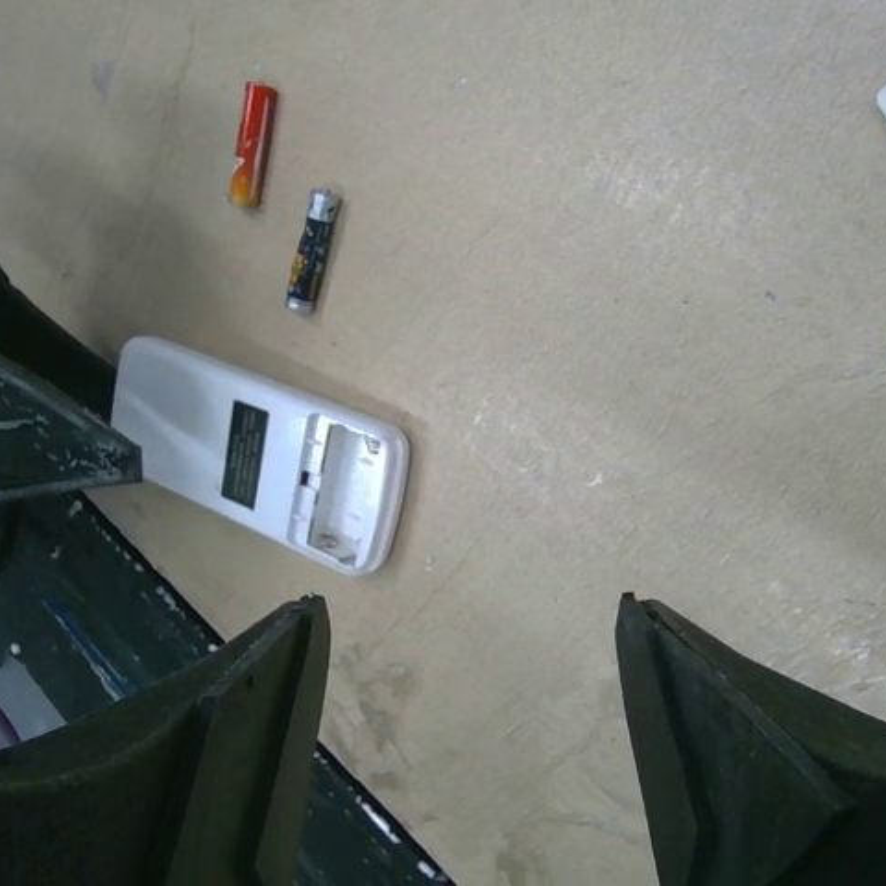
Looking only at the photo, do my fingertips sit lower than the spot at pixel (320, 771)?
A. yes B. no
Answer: B.
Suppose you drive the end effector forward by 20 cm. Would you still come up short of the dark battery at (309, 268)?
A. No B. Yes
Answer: A.
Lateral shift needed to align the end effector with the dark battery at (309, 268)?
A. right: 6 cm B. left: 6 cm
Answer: B.
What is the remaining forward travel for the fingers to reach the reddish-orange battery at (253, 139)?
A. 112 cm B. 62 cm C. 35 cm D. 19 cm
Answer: D.
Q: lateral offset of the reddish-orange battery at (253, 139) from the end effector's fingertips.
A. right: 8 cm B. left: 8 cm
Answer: B.
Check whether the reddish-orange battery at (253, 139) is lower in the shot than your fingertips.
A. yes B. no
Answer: B.
